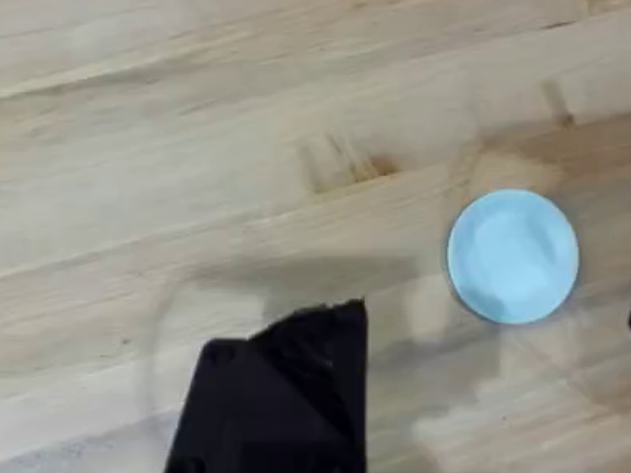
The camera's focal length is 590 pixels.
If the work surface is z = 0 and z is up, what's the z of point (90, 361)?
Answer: 0.0 cm
